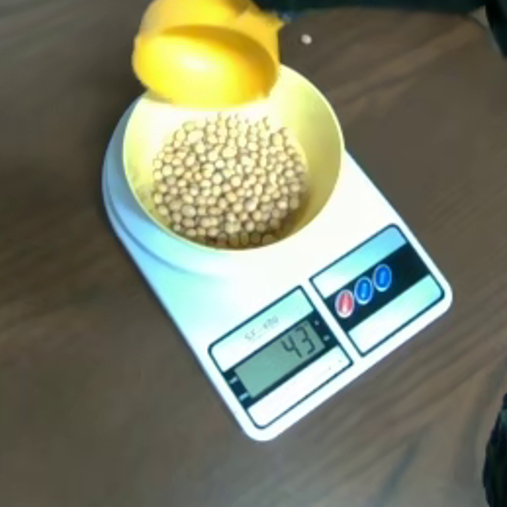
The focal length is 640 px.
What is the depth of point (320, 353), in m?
0.372
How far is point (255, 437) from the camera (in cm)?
35.4
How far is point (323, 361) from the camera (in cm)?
37.0
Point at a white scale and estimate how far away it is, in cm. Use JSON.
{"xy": [288, 323], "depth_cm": 37.4}
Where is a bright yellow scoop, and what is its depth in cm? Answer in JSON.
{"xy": [206, 40], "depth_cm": 27.8}
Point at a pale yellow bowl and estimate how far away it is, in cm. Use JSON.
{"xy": [298, 108], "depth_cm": 37.3}
